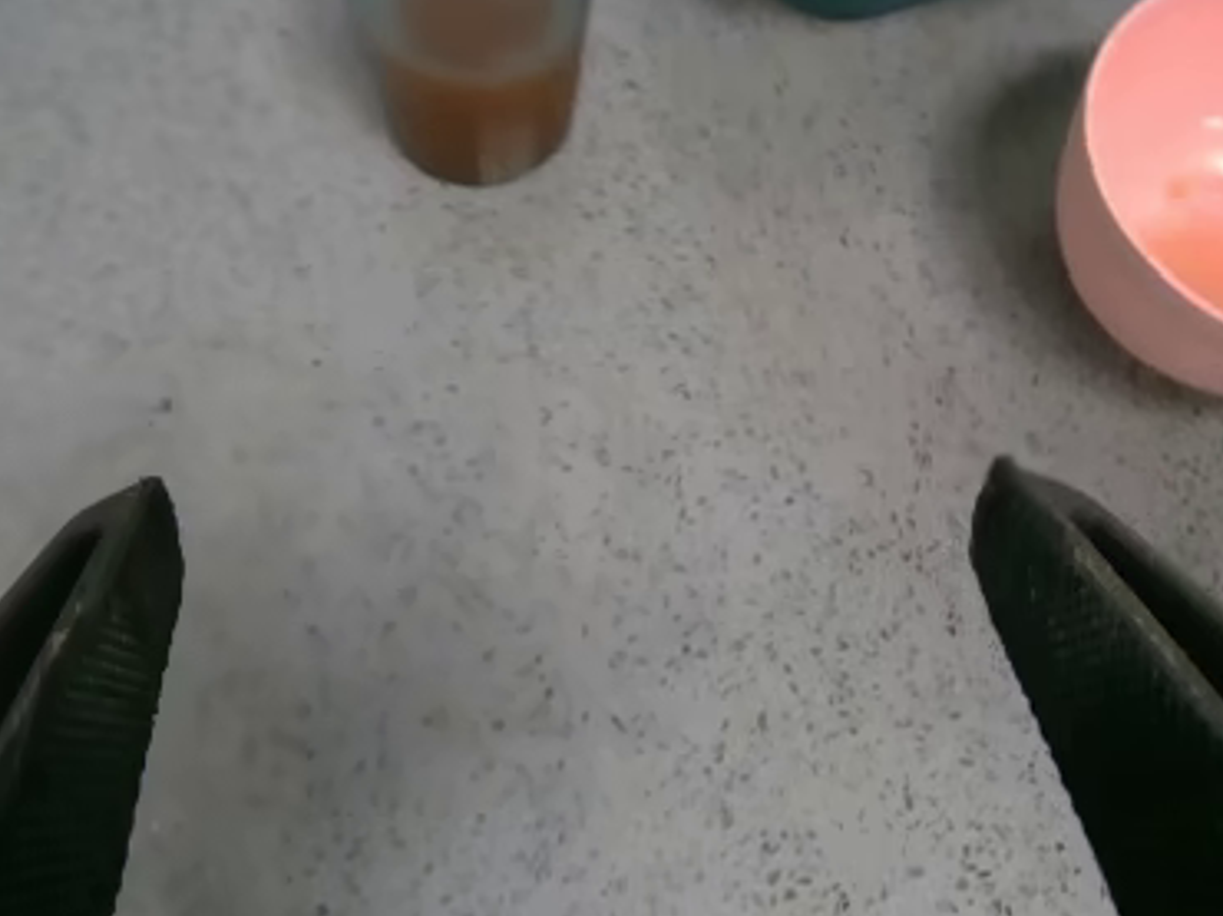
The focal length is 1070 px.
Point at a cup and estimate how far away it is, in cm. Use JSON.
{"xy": [474, 54], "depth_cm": 32.7}
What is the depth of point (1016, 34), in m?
0.414
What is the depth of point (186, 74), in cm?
41.5
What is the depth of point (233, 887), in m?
0.321
